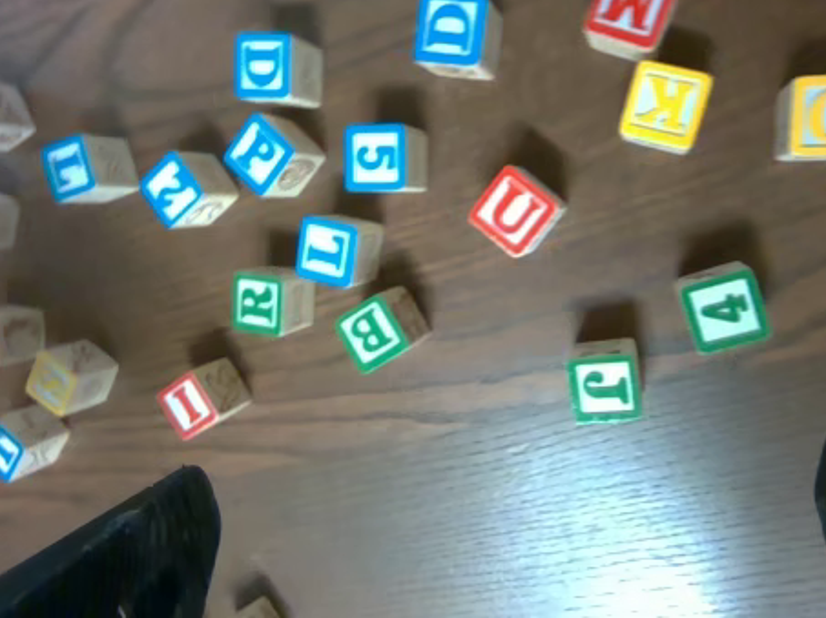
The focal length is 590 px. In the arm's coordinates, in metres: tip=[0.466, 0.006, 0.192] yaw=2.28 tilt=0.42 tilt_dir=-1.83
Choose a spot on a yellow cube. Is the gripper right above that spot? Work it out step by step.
Yellow cube: at (668, 99)
Where the gripper would land: (601, 326)
Gap right in the image ≈ 0.028 m
Gap up in the image ≈ 0.099 m
Image right, in the arm's axes = (cos(yaw), sin(yaw)) = (cos(2.28), sin(2.28)) = (-0.651, 0.759)
Image up, in the arm's axes = (-sin(yaw), cos(yaw)) = (-0.759, -0.651)
Move = gap right × image right + gap up × image up = 0.028 × (-0.651, 0.759) + 0.099 × (-0.759, -0.651) = (-0.093, -0.043) m
Goal = tip + move = (0.466, 0.006) + (-0.093, -0.043) = (0.373, -0.037) m
Distance to move = √((-0.093)² + (-0.043)²) = 0.102 m
Lined up (within 0.02 m)? 0.102 ≥ 0.02, so no
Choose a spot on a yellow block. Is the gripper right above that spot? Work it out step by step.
Yellow block: at (51, 383)
Where the gripper would land: (601, 326)
Gap right in the image ≈ -0.313 m
Gap up in the image ≈ -0.044 m
Image right, in the arm's axes = (cos(yaw), sin(yaw)) = (cos(2.28), sin(2.28)) = (-0.651, 0.759)
Image up, in the arm's axes = (-sin(yaw), cos(yaw)) = (-0.759, -0.651)
Move = gap right × image right + gap up × image up = -0.313 × (-0.651, 0.759) + (-0.044) × (-0.759, -0.651) = (0.237, -0.209) m
Goal = tip + move = (0.466, 0.006) + (0.237, -0.209) = (0.703, -0.203) m
Distance to move = √(0.237² + (-0.209)²) = 0.316 m
Lined up (within 0.02 m)? 0.316 ≥ 0.02, so no
